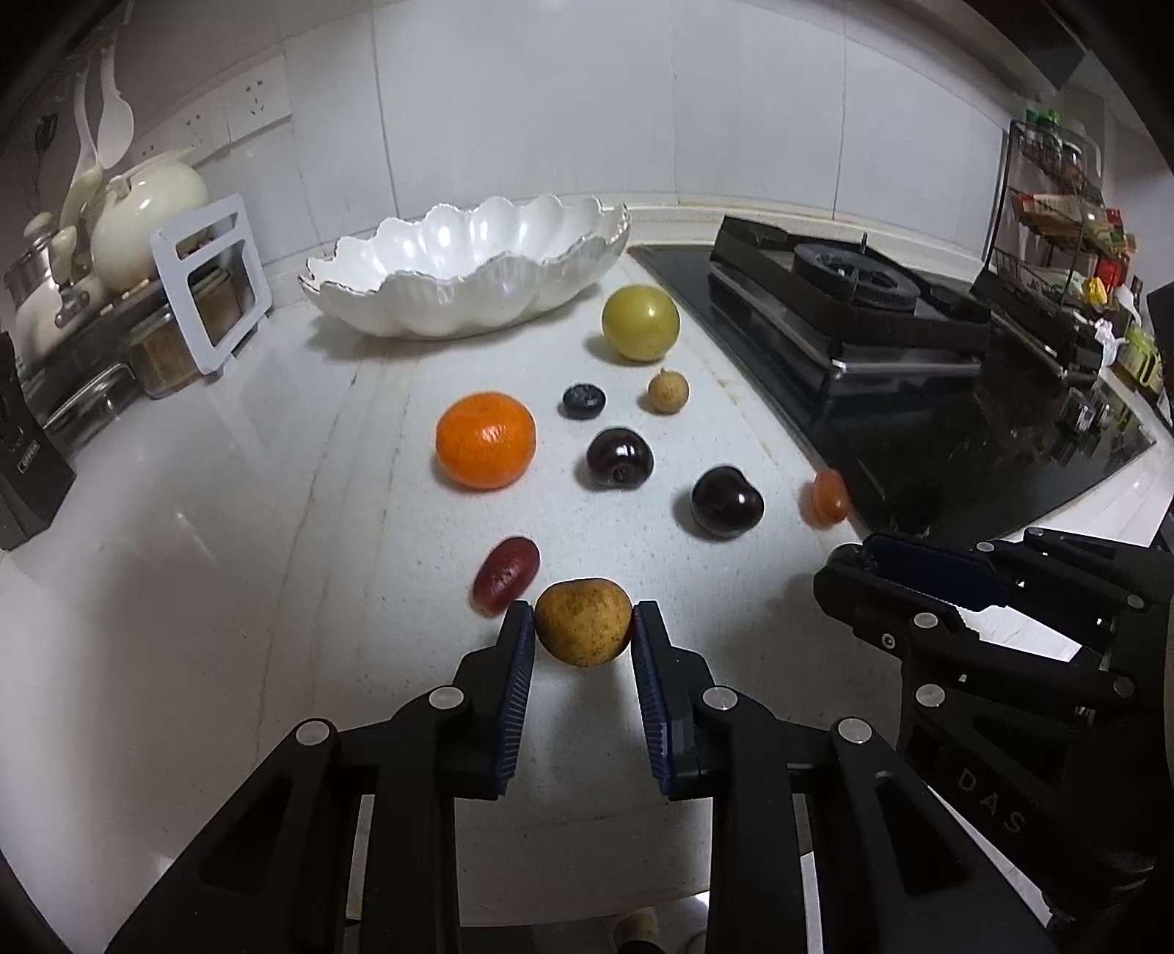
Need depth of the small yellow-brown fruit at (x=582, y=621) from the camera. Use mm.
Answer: Roughly 107mm from the viewpoint.
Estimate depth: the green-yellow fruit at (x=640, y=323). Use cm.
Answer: The green-yellow fruit at (x=640, y=323) sits about 24.5cm away.
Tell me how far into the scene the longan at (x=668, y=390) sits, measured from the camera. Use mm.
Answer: Somewhere near 224mm.
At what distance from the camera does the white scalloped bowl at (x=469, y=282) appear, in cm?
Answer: I'd say 24.1cm.
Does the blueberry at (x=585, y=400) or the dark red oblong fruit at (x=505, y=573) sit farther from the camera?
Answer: It would be the blueberry.
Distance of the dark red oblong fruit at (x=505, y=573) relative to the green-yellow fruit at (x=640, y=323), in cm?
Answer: Around 16.8cm, point to point.
